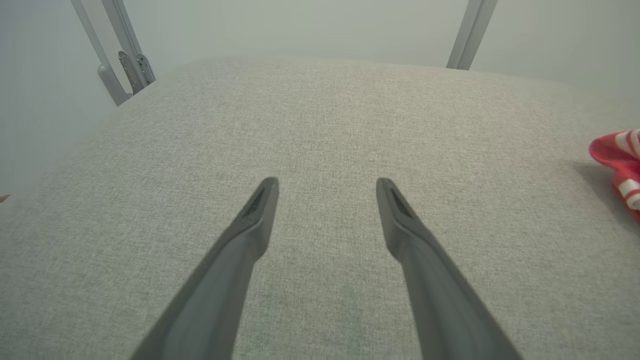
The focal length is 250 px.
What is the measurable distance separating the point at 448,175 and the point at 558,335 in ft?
0.404

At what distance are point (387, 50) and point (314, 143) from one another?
556 mm

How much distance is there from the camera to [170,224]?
0.173 meters

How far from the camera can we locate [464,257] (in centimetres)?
16.1

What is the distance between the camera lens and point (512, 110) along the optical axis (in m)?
0.283

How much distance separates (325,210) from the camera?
0.597 feet

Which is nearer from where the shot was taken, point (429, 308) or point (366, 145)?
point (429, 308)

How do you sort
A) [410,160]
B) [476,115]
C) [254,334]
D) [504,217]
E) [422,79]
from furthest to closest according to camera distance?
[422,79], [476,115], [410,160], [504,217], [254,334]

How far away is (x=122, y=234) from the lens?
0.547 feet

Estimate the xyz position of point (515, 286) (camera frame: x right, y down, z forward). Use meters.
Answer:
(0.124, 0.071, 0.149)

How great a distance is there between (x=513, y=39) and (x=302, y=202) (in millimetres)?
758

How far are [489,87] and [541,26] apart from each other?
0.480 metres

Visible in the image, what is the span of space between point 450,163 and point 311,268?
0.153m

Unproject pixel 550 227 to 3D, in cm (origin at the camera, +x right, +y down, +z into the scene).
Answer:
(17.1, 4.0, 17.5)

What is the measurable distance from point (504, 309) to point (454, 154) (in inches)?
5.14

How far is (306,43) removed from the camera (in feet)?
2.172

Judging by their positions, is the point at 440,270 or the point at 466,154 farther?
the point at 466,154

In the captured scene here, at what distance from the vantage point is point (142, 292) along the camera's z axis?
14.5cm

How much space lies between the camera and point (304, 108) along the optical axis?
274 millimetres

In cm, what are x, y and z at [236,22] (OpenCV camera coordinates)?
(-22.0, -40.4, 64.1)

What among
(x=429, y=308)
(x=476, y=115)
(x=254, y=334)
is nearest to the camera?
(x=429, y=308)

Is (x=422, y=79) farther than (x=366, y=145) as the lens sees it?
Yes

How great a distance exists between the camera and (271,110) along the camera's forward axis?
0.885 feet
